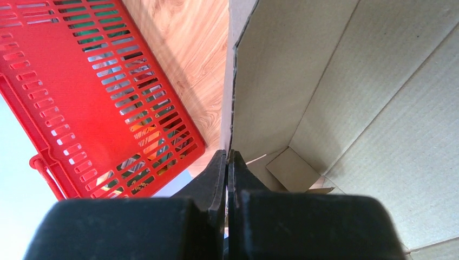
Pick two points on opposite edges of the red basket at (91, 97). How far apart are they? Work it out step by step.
Actual span ≈ 23.4 cm
Opposite edges: (24, 128), (151, 54)
Span in the image = sqrt((151 - 24)^2 + (128 - 54)^2) = 147 px
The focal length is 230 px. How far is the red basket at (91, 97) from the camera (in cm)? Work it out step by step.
Depth = focal length * actual span / span in the image = 230 * 23.4 / 147 = 36.6 cm
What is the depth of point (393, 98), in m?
0.170
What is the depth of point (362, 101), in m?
0.188
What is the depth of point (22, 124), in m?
0.316
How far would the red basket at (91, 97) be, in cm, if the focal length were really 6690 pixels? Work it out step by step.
Depth = focal length * actual span / span in the image = 6690 * 23.4 / 147 = 1064.9 cm
